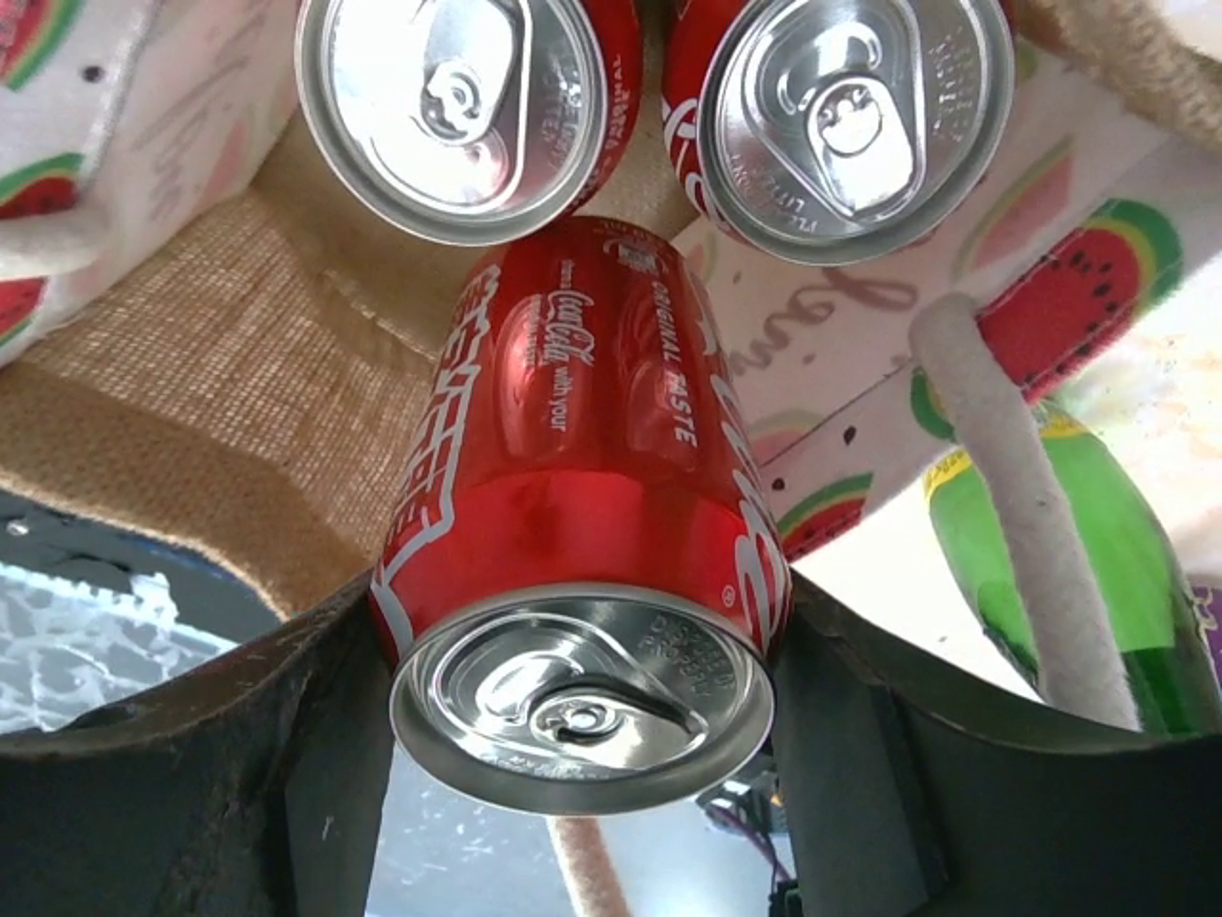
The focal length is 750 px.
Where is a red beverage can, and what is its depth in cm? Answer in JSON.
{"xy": [833, 125], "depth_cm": 13.0}
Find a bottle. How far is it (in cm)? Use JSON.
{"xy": [1159, 631], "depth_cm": 22.2}
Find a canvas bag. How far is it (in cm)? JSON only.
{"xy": [226, 409], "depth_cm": 18.0}
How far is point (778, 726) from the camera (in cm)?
12.9
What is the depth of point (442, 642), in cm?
9.5
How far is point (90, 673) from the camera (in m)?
0.440
